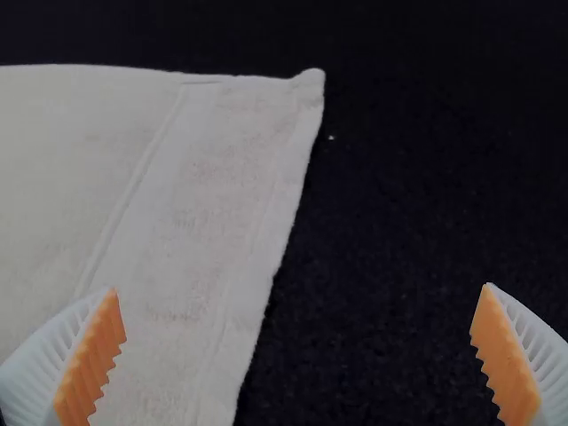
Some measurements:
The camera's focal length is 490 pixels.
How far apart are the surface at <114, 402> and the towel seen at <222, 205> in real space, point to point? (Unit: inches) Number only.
4.1
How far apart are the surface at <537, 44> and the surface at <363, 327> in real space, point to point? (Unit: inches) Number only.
10.1
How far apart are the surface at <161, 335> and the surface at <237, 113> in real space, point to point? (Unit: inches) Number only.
5.1
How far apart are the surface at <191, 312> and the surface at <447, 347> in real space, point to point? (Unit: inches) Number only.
4.3
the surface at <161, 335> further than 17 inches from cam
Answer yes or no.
No
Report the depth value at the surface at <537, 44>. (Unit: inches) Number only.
11.8
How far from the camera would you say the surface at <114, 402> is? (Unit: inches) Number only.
7.0
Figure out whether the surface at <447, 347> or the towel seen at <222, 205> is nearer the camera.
surface at <447, 347>
